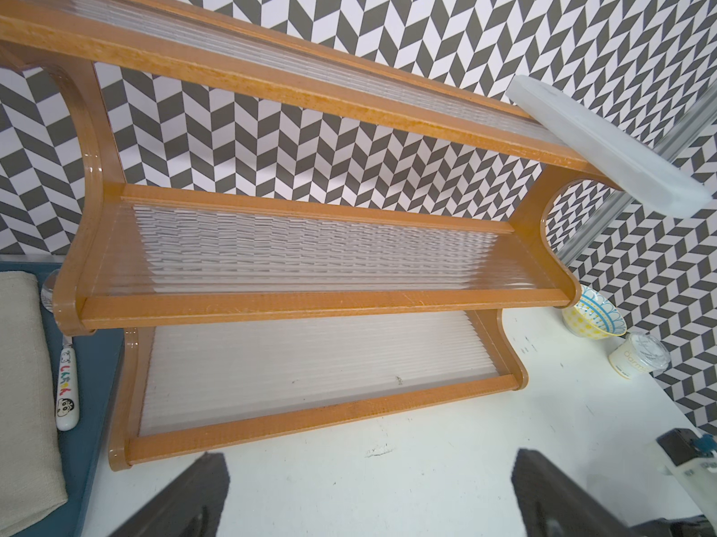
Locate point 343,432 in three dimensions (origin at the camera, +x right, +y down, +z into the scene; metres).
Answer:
(-0.017, 0.181, 0.343)

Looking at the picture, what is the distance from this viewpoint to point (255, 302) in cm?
23.0

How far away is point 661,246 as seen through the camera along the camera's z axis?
2.098 ft

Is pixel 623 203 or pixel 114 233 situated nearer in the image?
pixel 114 233

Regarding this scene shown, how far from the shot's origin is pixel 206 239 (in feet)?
0.878

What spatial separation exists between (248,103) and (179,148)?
96mm

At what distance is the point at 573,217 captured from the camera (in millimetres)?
712

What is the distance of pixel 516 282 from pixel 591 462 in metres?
0.277

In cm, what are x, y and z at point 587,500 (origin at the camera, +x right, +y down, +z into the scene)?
(7.0, 6.7, 8.9)

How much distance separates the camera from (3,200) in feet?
1.104

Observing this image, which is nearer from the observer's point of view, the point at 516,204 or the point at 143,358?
the point at 143,358

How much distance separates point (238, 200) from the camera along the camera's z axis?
304mm

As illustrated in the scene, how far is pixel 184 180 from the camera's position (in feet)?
1.259

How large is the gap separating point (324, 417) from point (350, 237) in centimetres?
18.9

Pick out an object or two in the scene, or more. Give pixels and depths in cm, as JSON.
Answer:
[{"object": "dark blue tray", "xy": [93, 419], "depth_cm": 27.6}, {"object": "orange-brown shelf", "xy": [318, 301], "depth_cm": 24.9}]

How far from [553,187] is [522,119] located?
12.6cm

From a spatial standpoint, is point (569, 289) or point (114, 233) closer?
point (114, 233)

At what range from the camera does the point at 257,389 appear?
1.119 ft
